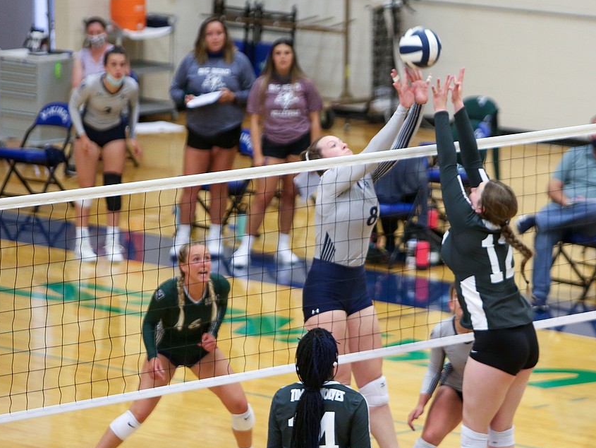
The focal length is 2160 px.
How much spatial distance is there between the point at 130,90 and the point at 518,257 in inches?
154

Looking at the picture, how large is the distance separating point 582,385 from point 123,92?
6.11 meters

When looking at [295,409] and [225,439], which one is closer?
[295,409]

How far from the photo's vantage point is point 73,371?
14.6m

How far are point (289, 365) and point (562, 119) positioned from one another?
17.6m

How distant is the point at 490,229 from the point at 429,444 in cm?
174

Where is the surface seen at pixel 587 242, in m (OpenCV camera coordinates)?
(2.37, 0.15, 17.64)

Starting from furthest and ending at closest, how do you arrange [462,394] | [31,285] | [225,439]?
[31,285], [225,439], [462,394]

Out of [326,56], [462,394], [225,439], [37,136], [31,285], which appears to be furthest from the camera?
[326,56]

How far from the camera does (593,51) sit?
27.7m

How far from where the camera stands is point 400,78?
414 inches

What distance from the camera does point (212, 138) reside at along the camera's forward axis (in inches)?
765

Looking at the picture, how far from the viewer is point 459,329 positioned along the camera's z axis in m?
11.0

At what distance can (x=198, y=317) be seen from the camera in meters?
11.4

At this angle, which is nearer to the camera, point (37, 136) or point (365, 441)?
point (365, 441)

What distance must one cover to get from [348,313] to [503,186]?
1.83 meters

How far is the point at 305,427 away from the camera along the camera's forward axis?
822 centimetres

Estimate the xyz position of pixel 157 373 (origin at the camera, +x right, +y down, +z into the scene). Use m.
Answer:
(-0.74, 0.79, 11.43)

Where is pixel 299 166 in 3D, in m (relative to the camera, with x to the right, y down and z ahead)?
(0.01, -0.29, 10.91)

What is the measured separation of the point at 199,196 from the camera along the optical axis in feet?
73.7

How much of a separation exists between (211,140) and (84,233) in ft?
5.13

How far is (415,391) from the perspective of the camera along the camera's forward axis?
47.2ft

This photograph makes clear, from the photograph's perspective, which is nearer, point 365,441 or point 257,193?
point 365,441
